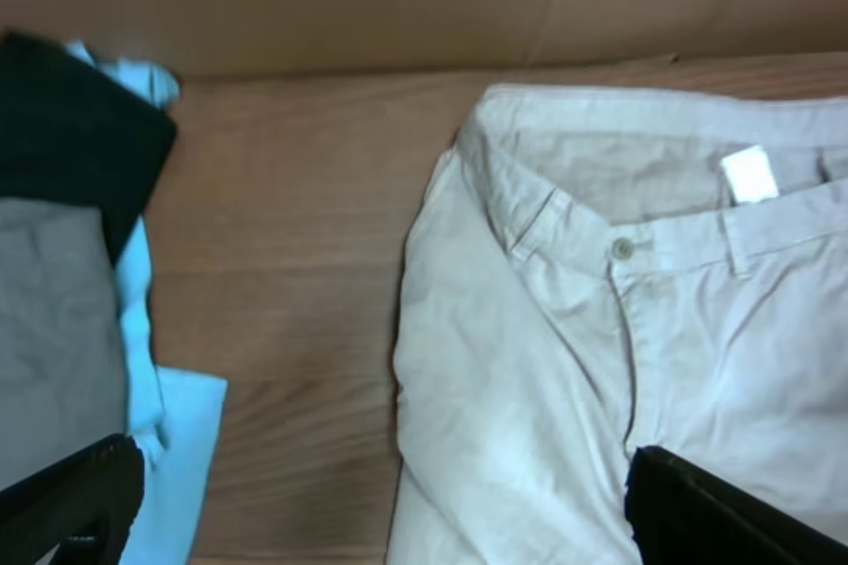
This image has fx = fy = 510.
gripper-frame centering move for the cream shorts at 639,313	8 in to the right / 5 in down
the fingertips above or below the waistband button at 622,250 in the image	below
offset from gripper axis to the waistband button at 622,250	7 in to the right / 3 in down
